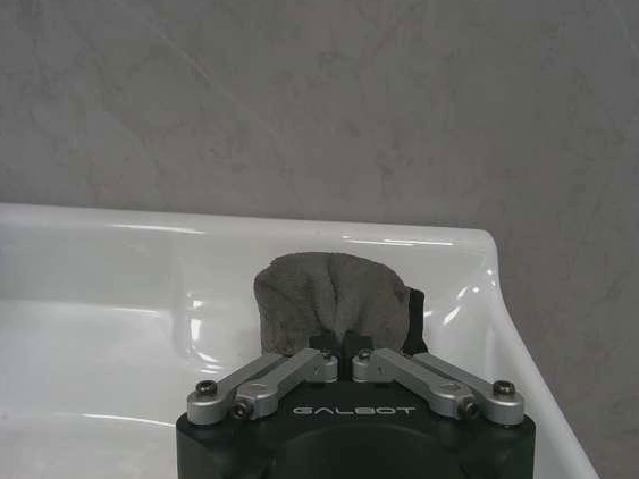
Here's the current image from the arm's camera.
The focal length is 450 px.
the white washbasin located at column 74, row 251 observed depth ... 29.2 cm.
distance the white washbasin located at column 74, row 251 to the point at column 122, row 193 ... 4.9 cm.
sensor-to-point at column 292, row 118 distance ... 26.8 cm.
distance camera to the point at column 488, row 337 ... 26.3 cm.
